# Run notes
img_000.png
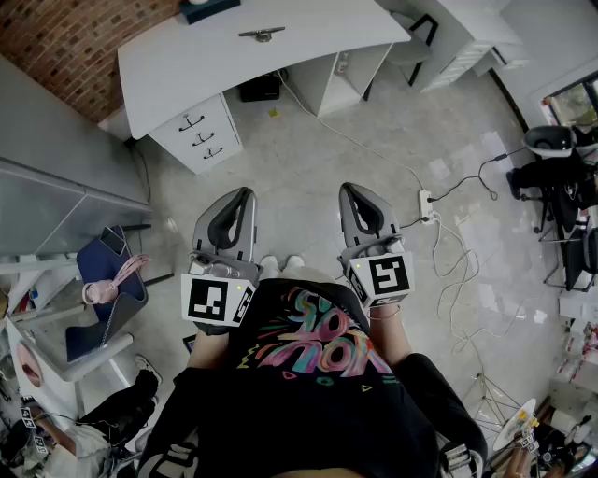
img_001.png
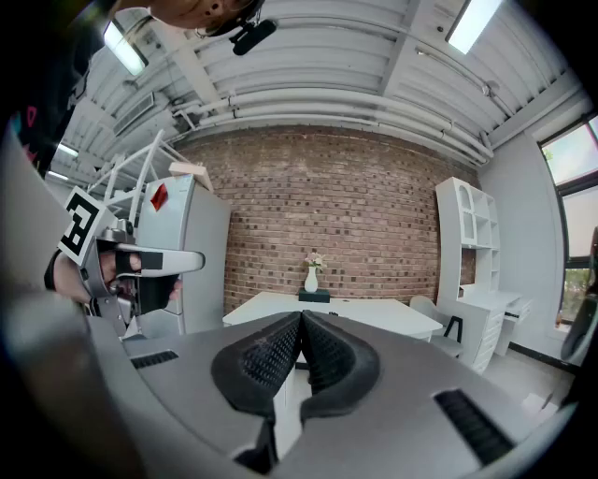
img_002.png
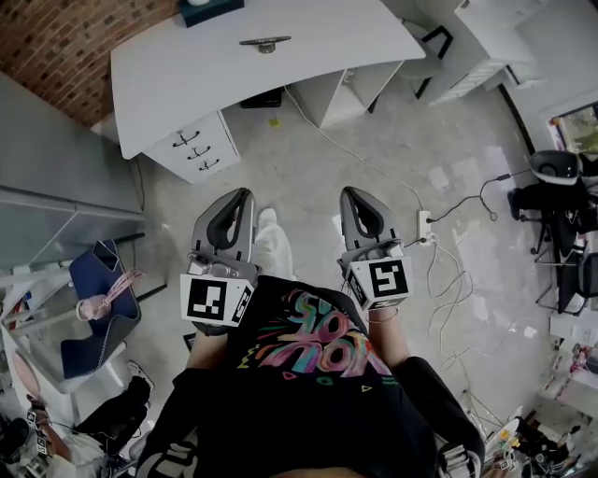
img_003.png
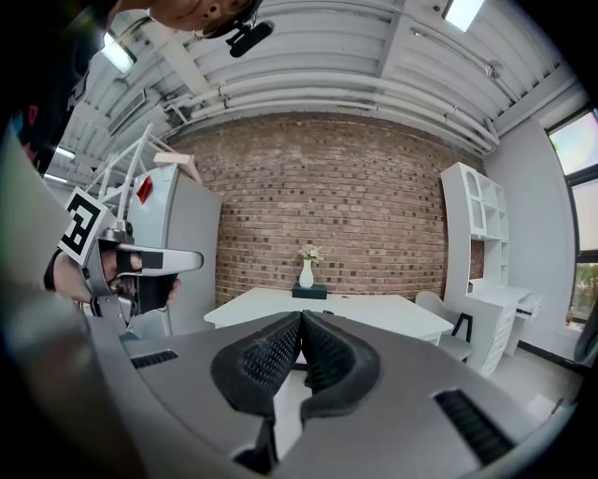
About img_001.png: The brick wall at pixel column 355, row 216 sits 1.27 m from the camera.
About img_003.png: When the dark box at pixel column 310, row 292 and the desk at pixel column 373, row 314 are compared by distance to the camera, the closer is the desk.
